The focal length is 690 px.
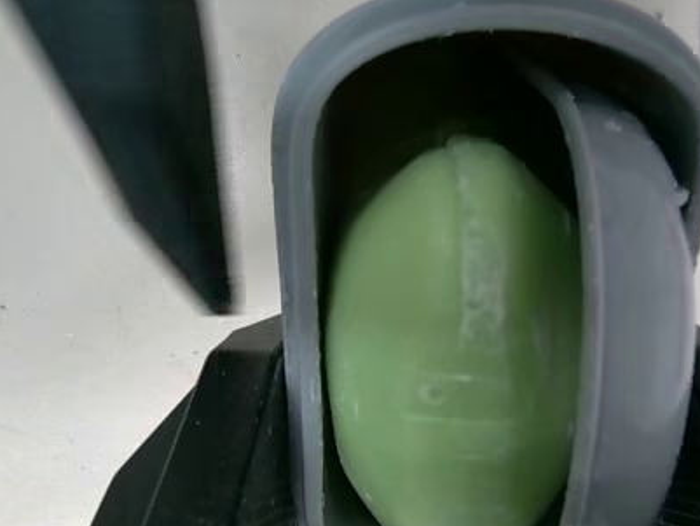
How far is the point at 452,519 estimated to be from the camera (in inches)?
2.39

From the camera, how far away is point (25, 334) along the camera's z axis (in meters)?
0.151

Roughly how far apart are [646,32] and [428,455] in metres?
0.043

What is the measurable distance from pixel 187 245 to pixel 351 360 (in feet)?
0.059

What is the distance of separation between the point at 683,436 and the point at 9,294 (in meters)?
0.136

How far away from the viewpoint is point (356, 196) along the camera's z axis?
6.6 cm

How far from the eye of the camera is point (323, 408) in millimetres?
68

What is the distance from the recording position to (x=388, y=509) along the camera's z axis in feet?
0.208

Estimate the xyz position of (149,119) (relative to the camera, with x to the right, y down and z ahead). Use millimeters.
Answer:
(-18, -13, 62)

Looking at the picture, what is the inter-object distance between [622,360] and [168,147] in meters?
0.043

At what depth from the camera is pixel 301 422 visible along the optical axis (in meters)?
0.068

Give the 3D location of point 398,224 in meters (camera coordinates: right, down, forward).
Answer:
(0.004, -0.003, 0.060)

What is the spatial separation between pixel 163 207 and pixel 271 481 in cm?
2.8

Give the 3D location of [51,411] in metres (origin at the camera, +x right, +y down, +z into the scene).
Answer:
(-0.065, 0.033, 0.152)

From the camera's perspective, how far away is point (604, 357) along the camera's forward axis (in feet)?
0.178

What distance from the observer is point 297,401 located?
0.222 ft

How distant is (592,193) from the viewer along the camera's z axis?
56 mm
